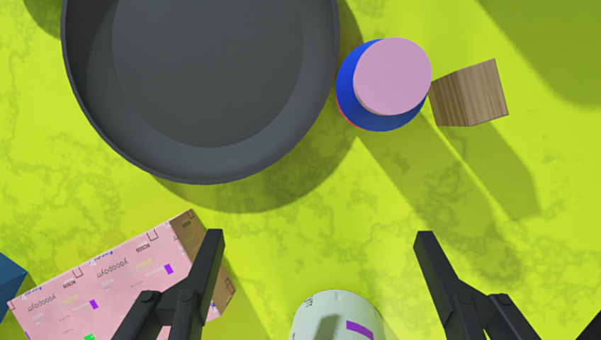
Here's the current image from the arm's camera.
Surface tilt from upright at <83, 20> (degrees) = 51
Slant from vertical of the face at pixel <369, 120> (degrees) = 25
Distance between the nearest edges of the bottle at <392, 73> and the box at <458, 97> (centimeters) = 2
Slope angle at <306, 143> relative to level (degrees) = 0
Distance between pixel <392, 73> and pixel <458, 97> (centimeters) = 7
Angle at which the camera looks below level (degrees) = 79
